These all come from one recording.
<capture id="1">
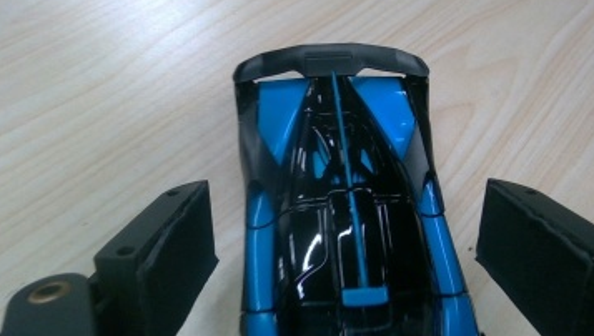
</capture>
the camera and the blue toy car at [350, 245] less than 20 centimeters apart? yes
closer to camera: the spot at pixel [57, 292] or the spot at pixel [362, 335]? the spot at pixel [57, 292]
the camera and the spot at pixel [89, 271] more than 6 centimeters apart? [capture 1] yes
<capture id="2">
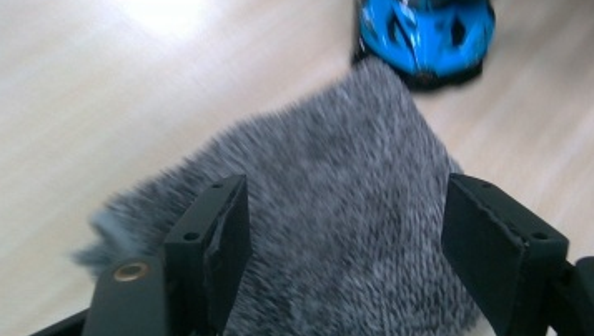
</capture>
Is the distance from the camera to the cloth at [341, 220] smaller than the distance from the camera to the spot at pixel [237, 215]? no
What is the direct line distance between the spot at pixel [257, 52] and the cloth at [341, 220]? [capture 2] 10.0 centimeters
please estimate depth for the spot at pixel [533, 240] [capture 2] 6.4 centimeters
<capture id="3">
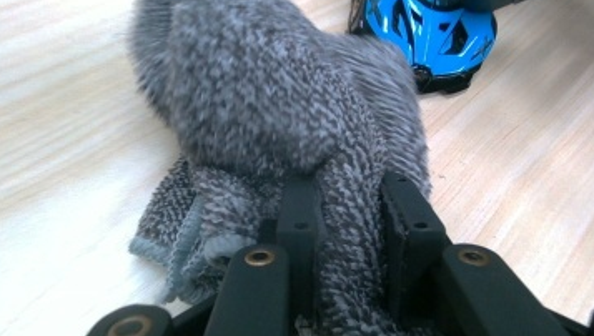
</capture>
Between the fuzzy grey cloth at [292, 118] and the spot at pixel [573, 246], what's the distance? 16.4 centimeters
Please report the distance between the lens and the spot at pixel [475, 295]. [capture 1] 12.2 centimeters
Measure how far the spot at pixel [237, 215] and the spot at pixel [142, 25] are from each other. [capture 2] 15.5 centimeters
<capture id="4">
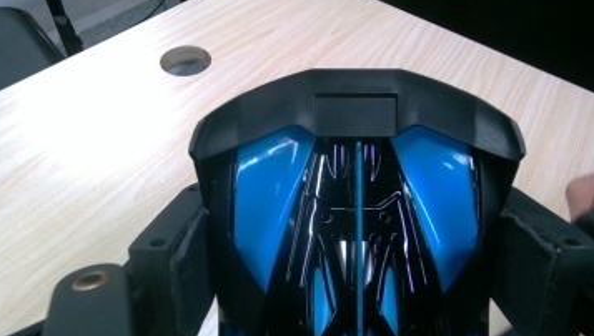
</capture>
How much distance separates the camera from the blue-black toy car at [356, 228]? 7.0 centimeters
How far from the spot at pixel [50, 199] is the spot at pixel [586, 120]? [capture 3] 26.0 centimeters
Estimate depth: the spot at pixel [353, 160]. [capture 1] 9.9 centimeters
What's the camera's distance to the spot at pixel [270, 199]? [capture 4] 7.2 centimeters
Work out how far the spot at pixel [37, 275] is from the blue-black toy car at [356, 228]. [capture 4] 24.3 centimeters
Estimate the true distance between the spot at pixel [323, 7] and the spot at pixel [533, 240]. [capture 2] 17.6 centimeters
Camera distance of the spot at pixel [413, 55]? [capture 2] 16.7 centimeters
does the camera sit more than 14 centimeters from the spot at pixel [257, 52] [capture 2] yes
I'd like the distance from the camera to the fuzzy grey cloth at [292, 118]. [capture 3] 8.0 centimeters
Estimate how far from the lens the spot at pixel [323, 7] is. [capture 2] 20.3 centimeters
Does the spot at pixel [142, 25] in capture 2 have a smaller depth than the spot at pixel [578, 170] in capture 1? no
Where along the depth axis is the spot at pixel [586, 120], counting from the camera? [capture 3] 19.9 centimeters
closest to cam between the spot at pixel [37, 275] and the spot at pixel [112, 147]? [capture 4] the spot at pixel [37, 275]
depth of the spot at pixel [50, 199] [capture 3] 12.0 centimeters
